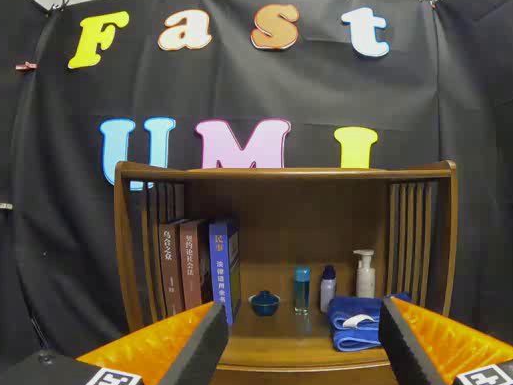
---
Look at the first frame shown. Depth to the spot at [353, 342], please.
Approx. 530 millimetres
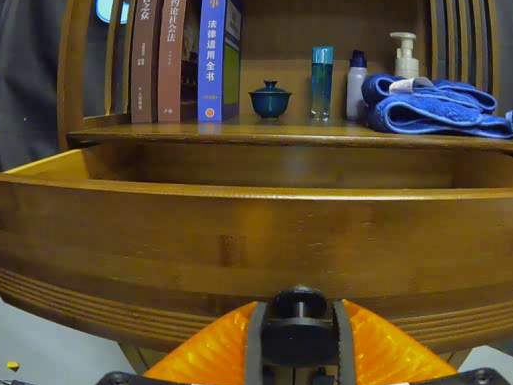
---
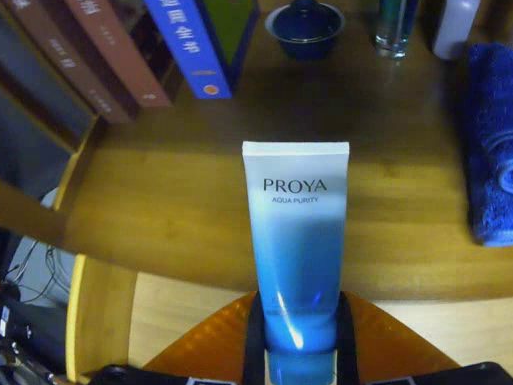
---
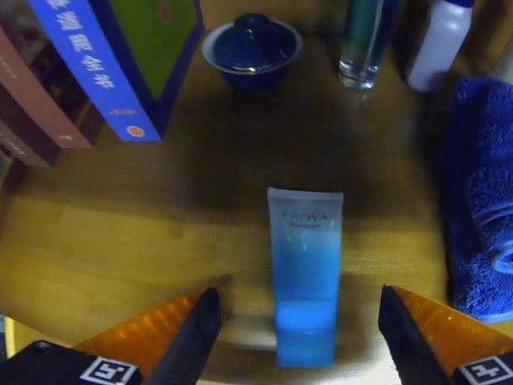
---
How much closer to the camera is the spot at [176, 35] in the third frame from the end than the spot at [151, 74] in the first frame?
756 millimetres
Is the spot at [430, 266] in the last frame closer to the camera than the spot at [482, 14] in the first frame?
Yes
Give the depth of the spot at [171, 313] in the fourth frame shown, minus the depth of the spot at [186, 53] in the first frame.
-1071 millimetres
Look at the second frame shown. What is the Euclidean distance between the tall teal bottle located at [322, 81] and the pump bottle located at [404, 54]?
Approx. 165 millimetres
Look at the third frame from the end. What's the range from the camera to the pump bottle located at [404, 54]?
Approx. 496 millimetres
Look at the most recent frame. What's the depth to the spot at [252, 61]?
Approx. 223 millimetres
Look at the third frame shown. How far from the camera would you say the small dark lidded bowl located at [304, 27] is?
Approx. 266 millimetres
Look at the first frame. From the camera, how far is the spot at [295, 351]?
Approx. 552 millimetres
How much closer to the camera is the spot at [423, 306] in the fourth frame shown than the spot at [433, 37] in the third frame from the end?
399 millimetres
